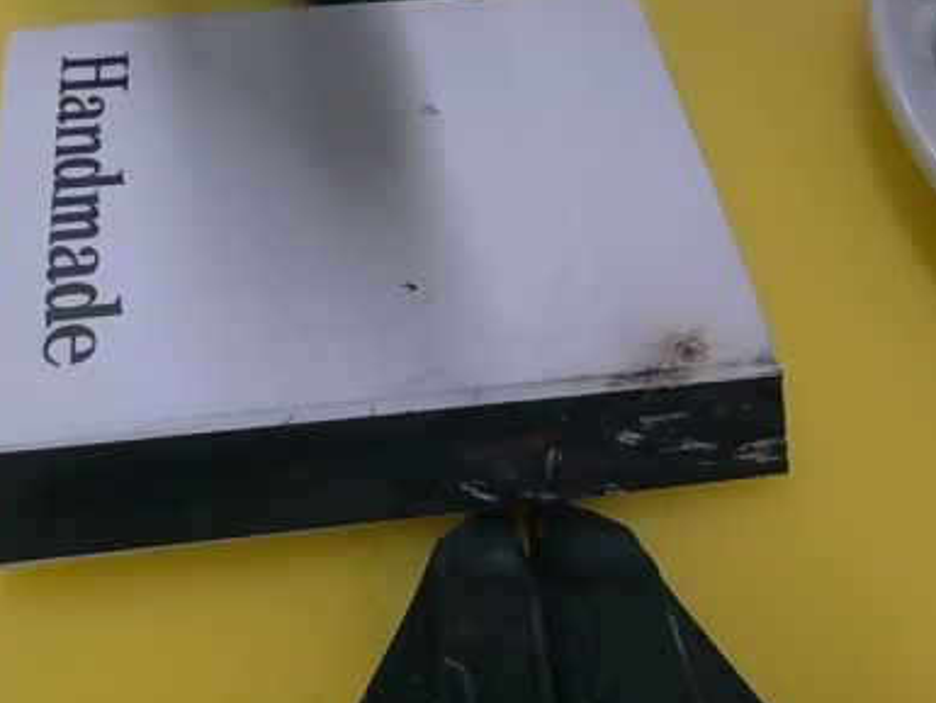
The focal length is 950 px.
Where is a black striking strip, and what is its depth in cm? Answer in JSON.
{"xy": [373, 480], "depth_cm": 9.8}
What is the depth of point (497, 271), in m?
0.105
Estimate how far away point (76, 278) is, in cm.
10.1
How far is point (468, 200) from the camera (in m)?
0.110
